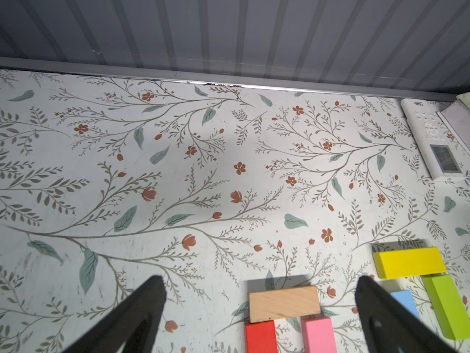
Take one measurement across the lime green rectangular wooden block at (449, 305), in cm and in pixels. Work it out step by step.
Physical size ≈ 3.5 cm
Edge pixels: (435, 312), (462, 301)
Apparent size = √((462 - 435)² + (312 - 301)²) = 29 px
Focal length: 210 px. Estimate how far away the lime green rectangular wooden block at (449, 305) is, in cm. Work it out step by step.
Distance = focal length · physical size / apparent size = 210 · 3.5 / 29 = 25.3 cm
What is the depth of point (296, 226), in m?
0.267
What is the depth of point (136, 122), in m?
0.291
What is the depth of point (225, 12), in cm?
30.1
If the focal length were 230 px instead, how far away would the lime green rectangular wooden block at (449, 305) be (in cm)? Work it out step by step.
Distance = focal length · physical size / apparent size = 230 · 3.5 / 29 = 27.8 cm
